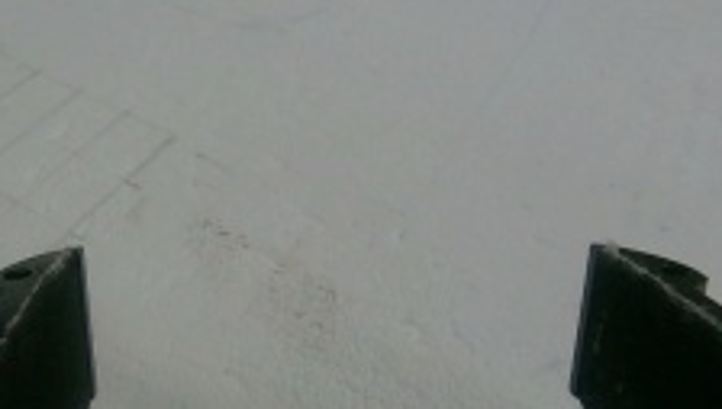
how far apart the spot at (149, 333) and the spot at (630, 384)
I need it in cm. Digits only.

11.2

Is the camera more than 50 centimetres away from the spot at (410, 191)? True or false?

False.

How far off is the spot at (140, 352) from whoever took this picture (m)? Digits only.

0.161

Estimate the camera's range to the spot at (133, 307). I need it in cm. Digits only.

16.9

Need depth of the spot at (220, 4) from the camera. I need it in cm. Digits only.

26.8

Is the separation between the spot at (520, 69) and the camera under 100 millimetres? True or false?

False.

